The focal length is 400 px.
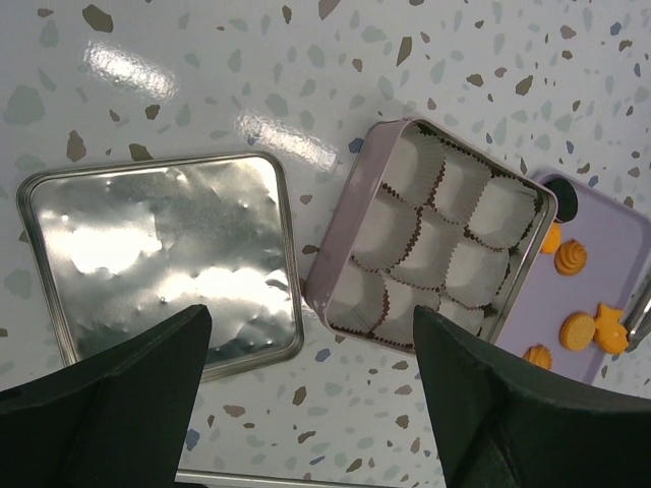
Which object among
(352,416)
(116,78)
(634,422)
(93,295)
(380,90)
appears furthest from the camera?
(352,416)

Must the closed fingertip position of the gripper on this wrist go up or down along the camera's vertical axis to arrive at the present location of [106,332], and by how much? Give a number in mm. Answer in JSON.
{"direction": "down", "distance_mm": 42}

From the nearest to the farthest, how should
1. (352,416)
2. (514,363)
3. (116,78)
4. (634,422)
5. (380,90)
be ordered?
1. (634,422)
2. (514,363)
3. (116,78)
4. (380,90)
5. (352,416)

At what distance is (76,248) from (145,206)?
0.187 ft

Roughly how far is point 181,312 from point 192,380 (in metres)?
0.022

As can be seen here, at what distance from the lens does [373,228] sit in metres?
0.357

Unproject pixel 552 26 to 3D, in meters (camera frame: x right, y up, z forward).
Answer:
(0.216, 0.216, 0.383)

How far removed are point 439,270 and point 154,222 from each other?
0.810ft

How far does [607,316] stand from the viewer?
48.5 cm

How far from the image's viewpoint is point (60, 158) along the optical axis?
27.3 centimetres

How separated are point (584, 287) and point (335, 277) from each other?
345mm

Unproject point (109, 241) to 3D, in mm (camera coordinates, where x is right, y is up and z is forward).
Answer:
(-166, 4, 294)

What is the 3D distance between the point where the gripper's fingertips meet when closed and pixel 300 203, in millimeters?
200

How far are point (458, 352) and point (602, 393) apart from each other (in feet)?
0.108

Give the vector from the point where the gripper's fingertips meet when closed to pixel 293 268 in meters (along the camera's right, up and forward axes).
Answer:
(-0.025, 0.006, 0.198)

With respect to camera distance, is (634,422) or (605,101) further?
(605,101)

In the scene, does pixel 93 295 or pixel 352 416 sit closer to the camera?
pixel 93 295

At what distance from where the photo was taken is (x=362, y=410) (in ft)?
1.338

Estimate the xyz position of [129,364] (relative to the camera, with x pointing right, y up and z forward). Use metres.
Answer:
(-0.045, -0.026, 0.088)

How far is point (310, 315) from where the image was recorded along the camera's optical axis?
1.200 feet

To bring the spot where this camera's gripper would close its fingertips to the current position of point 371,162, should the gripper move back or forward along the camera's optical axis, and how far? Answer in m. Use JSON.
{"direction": "forward", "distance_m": 0.168}

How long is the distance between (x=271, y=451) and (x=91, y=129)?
320 millimetres

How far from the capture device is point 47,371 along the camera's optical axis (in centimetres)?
30.0

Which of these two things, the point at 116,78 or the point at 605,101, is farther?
the point at 605,101

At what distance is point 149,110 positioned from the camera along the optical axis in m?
0.285

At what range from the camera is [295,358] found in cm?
36.9

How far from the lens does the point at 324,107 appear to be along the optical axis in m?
0.327
